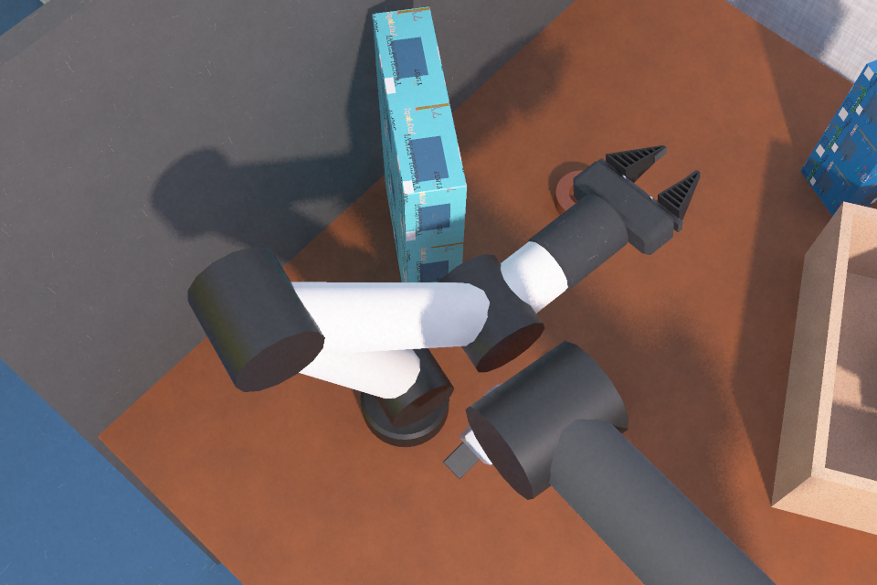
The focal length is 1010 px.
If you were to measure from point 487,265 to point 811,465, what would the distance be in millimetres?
358

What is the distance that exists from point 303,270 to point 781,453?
0.550m

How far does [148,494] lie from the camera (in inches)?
49.93

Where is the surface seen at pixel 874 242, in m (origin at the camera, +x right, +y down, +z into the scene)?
(0.465, -0.053, 1.080)

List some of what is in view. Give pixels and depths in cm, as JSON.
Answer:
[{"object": "box", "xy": [418, 146], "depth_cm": 86.0}]

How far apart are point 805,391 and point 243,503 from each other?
1.895ft

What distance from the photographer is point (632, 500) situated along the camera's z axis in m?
0.634

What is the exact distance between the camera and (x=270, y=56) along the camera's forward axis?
86.2cm

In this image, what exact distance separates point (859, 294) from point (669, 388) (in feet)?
0.816

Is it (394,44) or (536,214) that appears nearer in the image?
(394,44)

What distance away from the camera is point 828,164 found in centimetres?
114.7

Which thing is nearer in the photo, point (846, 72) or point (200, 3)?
point (200, 3)

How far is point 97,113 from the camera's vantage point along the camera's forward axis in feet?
2.421

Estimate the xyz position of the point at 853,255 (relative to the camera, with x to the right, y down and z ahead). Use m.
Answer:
(0.455, -0.041, 1.112)

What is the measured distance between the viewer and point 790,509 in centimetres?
102.5

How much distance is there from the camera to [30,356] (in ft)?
2.857

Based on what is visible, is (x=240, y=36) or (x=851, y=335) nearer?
(x=240, y=36)

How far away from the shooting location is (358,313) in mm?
751
